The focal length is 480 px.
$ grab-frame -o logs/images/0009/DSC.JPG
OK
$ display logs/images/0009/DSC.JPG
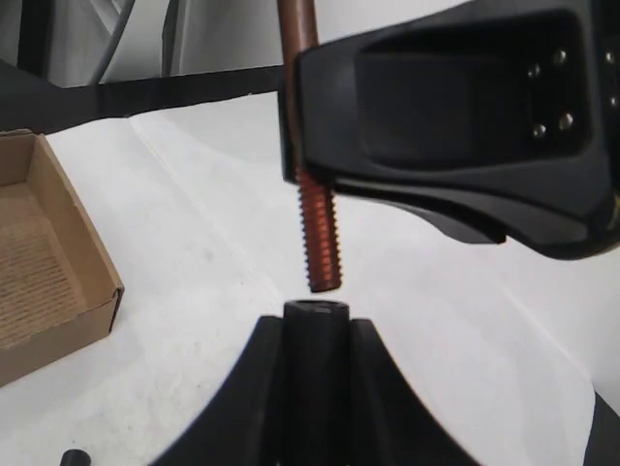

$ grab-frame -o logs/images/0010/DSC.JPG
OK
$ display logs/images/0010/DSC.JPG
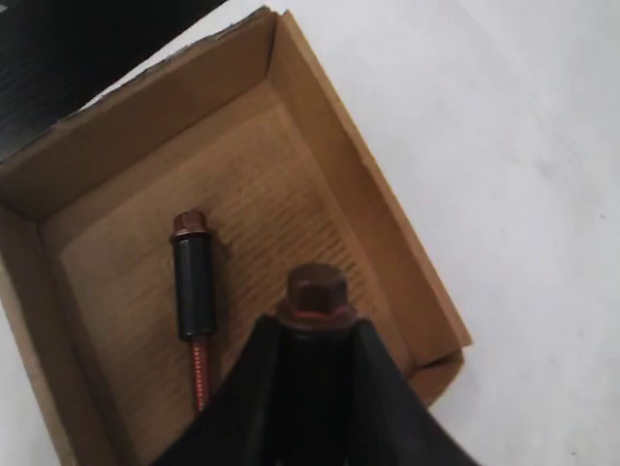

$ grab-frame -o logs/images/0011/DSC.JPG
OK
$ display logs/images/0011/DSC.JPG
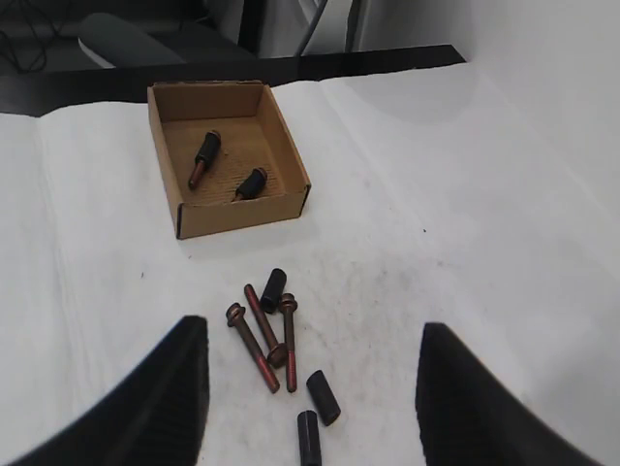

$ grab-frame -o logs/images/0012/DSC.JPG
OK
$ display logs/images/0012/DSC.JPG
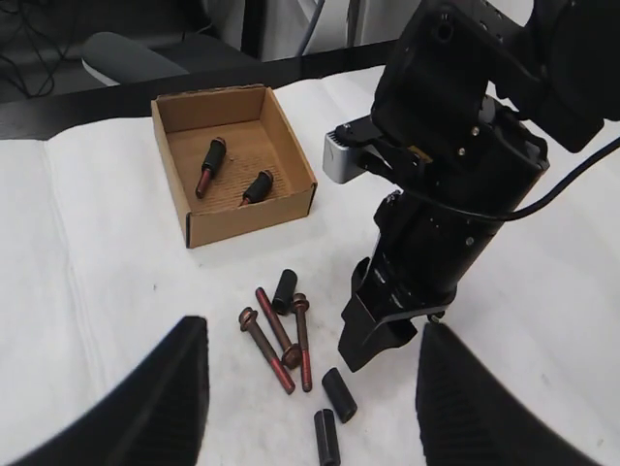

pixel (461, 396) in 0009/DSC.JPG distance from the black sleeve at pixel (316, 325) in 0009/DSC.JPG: 0.365 m
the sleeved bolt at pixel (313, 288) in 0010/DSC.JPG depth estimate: 0.103 m
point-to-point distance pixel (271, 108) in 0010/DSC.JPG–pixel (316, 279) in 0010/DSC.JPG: 0.161 m
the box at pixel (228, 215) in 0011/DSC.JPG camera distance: 0.434 m
